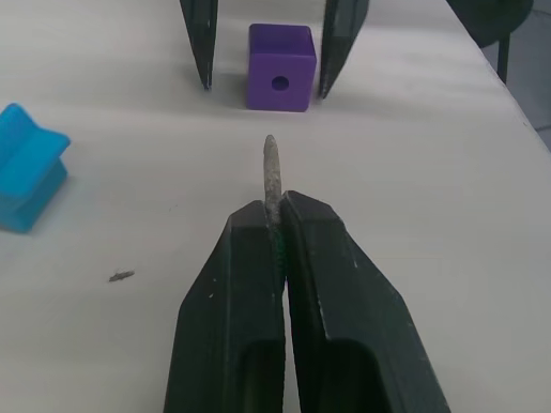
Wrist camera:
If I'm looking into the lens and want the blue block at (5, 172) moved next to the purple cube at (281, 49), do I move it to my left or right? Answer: Left
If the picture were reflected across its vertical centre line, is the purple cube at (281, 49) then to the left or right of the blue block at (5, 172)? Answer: Left
